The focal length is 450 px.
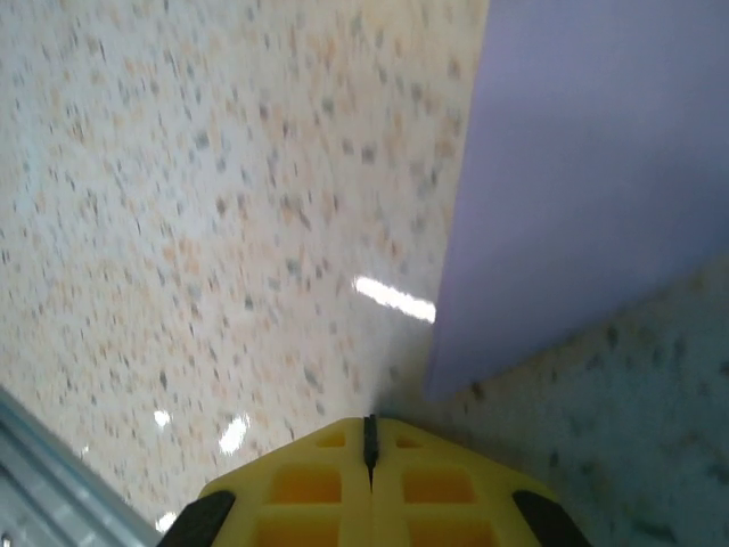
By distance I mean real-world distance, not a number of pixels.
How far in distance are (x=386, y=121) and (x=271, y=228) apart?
3.5 cm

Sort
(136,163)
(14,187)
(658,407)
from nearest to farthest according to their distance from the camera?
(658,407) < (136,163) < (14,187)

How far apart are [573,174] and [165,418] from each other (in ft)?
0.431

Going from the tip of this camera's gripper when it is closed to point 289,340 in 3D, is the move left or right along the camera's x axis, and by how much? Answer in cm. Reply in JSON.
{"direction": "left", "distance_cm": 1.9}

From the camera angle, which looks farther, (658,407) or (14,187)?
(14,187)

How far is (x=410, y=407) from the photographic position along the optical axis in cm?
8.9

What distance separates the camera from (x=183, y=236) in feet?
0.377

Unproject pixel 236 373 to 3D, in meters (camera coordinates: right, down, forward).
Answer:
(-0.034, 0.025, 0.115)

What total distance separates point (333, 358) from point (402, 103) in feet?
0.175

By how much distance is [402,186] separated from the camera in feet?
0.263

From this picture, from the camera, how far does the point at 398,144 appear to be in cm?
7.9

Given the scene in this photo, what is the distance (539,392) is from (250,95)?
81mm

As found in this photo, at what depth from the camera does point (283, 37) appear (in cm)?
8.7

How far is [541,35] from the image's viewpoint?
0.209 feet

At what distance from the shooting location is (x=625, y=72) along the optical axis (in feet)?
0.195

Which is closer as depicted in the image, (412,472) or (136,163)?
(412,472)

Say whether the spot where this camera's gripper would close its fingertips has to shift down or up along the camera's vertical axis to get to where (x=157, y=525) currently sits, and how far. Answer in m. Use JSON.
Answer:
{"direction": "down", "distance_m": 0.053}

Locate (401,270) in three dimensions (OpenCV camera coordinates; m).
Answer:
(0.007, -0.001, 0.084)

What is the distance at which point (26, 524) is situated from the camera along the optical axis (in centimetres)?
22.7

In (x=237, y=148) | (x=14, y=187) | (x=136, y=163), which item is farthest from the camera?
(x=14, y=187)

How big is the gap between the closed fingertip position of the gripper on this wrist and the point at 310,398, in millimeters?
19

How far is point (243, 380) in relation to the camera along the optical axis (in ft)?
0.375

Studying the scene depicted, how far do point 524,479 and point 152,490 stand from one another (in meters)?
0.136

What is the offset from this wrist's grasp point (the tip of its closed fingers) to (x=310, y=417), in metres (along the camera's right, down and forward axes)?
(-0.014, -0.002, 0.011)

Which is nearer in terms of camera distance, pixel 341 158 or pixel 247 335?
pixel 341 158

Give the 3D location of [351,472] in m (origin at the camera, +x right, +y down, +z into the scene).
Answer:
(-0.002, 0.030, 0.069)
